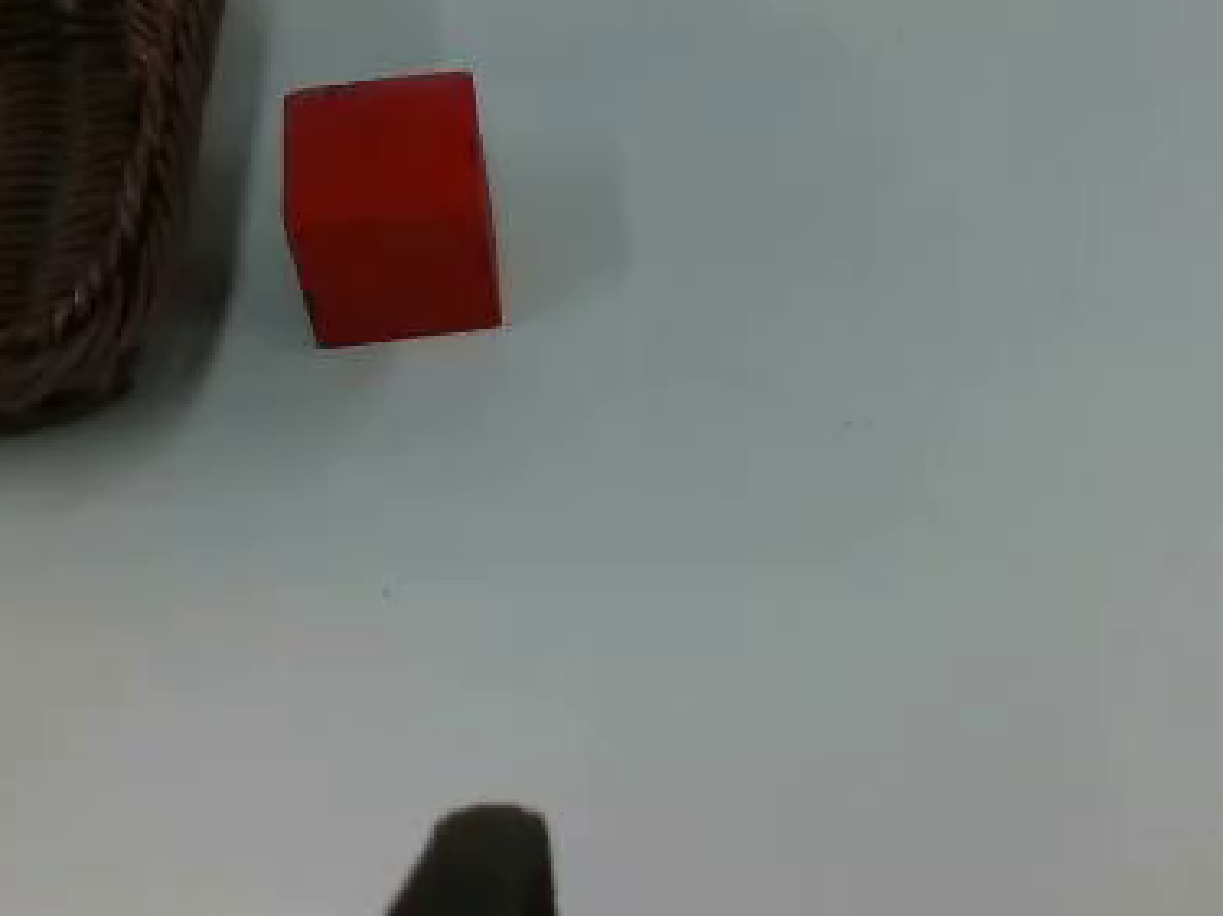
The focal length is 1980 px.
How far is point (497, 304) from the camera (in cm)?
51.3
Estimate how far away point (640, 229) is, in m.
0.540
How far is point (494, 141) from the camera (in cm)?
56.5
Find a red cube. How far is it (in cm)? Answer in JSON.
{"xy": [386, 193], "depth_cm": 48.3}
